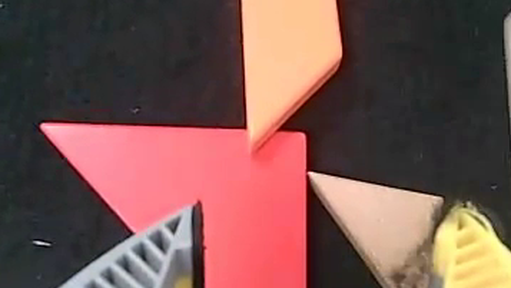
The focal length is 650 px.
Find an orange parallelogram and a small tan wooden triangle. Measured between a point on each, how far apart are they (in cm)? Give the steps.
Orange parallelogram: pixel (291, 30), depth: about 17.5 cm
Small tan wooden triangle: pixel (381, 221), depth: about 16.6 cm
Offset across the image: about 5.5 cm
Depth offset = 17.5 - 16.6 = 0.9 cm
Straight-line distance = sqrt(offset across the image^2 + depth offset^2) = sqrt(5.5^2 + 0.9^2) = 5.6 cm
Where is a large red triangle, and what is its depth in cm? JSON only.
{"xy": [224, 208], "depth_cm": 16.6}
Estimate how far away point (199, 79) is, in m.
0.180
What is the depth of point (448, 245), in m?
0.126
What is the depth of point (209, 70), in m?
0.180
